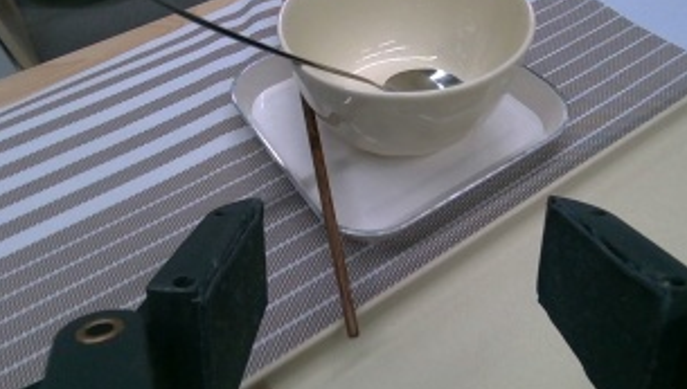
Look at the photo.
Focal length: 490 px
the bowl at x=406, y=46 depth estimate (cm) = 28.9
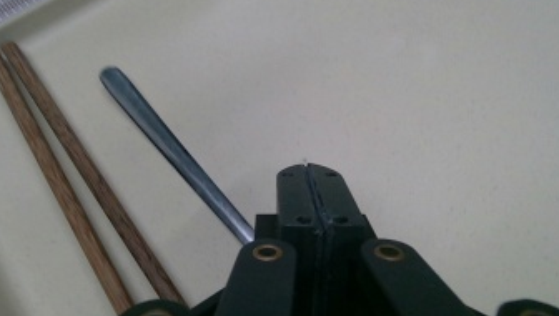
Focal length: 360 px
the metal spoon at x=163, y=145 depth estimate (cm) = 14.5
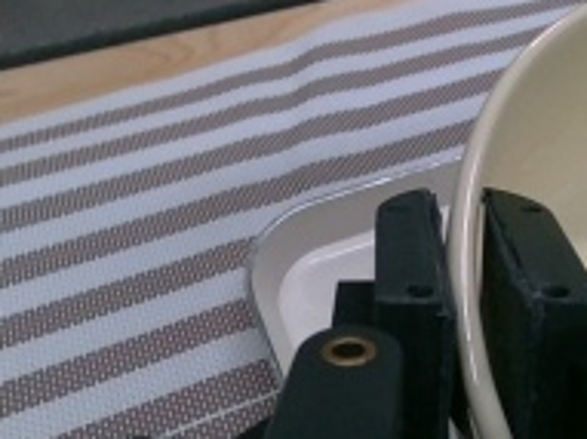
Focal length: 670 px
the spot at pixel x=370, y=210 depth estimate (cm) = 23.5
